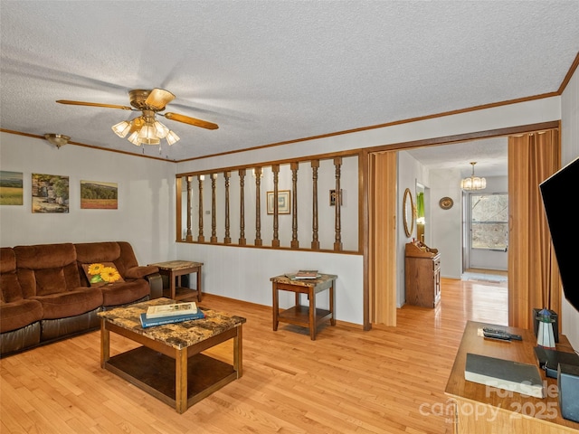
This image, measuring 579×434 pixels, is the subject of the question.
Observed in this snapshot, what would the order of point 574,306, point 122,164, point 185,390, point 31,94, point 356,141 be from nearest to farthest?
1. point 574,306
2. point 185,390
3. point 31,94
4. point 356,141
5. point 122,164

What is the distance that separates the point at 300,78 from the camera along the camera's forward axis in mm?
2379

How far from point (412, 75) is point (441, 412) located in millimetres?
2401

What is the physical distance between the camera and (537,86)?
2.51 m

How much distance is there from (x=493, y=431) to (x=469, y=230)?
26.8 feet

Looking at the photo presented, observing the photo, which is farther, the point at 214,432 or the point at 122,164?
the point at 122,164

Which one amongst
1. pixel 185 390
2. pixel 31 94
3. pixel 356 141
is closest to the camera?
pixel 185 390

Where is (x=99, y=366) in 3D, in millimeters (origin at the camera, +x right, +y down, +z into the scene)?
(-1680, 1327, 2764)

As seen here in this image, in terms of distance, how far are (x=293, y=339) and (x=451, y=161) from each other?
14.7ft

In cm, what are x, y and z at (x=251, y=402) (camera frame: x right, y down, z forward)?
(-28, 134, 224)

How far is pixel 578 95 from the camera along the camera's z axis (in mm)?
2125

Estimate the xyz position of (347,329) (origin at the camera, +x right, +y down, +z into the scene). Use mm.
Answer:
(696, 1344, 3721)

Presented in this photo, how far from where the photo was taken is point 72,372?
104 inches

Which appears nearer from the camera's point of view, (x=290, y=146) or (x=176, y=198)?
(x=290, y=146)

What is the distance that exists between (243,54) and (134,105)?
1.21 m

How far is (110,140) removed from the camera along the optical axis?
4281 mm

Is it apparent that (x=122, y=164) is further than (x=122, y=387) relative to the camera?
Yes

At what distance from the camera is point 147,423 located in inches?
79.2

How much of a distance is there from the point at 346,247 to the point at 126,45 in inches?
171

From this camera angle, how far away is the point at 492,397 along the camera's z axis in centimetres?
135

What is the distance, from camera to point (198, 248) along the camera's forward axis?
5426mm

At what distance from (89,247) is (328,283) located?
10.7 ft

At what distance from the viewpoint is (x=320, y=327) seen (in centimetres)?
378
